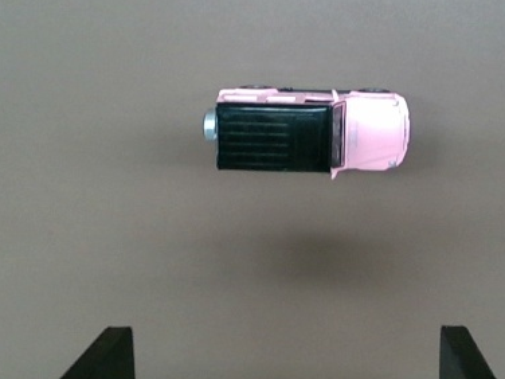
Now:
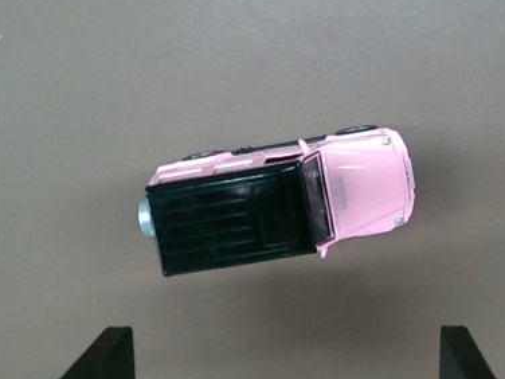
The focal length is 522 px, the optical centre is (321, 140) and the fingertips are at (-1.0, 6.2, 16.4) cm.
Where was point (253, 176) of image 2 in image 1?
[296, 110]
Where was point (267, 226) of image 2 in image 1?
[299, 147]
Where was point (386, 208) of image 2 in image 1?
[384, 152]
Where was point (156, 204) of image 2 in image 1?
[222, 116]
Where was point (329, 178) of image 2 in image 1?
[349, 121]
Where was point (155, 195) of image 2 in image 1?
[222, 109]
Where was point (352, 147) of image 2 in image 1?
[369, 102]
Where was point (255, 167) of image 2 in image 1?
[298, 103]
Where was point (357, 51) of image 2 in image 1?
[385, 30]
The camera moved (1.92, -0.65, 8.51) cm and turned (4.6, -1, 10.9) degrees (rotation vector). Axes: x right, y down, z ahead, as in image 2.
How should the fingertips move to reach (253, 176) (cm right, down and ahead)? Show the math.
In image 1: (296, 110)
Lens distortion: small
Corrected for the turn = (296, 110) rotated by (-4.6, 1, -10.9) degrees = (304, 156)
Parallax in x = 304 − 253 = 51 px
Pixels from centre = 304 − 321 = -17 px
Depth = (focal length × move right − pixels from centre × move ahead) / parallax = (522 × 1.92 − (-17) × 8.51) / 51 = (1002.24 − (-144.67)) / 51 = 1146.91 / 51 = 22.5 cm
Right of the camera = (x − centre x) × depth / focal length = (253 − 321) × 22.5 / 522 = -2.9 cm
Down from the camera = (y − centre y) × depth / focal length = (176 − 140) × 22.5 / 522 = 1.6 cm
Offset = (right, down, depth) − fingertips = (-2.9, 1.6, 22.5) − (-1.0, 6.2, 16.4) = (-1.9, -4.6, 6.1) cm
Would the fingertips close on that exact spot? no
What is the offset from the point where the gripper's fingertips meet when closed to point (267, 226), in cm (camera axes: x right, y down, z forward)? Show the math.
In image 1: (299, 147)
Lens distortion: small
Corrected for the turn = (299, 147) rotated by (-4.6, 1, -10.9) degrees = (314, 192)
Parallax in x = 314 − 267 = 47 px
Pixels from centre = 314 − 321 = -7 px
Depth = (focal length × move right − pixels from centre × move ahead) / parallax = (522 × 1.92 − (-7) × 8.51) / 47 = (1002.24 − (-59.57)) / 47 = 1061.81 / 47 = 22.6 cm
Right of the camera = (x − centre x) × depth / focal length = (267 − 321) × 22.6 / 522 = -2.3 cm
Down from the camera = (y − centre y) × depth / focal length = (226 − 140) × 22.6 / 522 = 3.7 cm
Offset = (right, down, depth) − fingertips = (-2.3, 3.7, 22.6) − (-1.0, 6.2, 16.4) = (-1.3, -2.5, 6.2) cm
Would the fingertips close on that exact spot? no
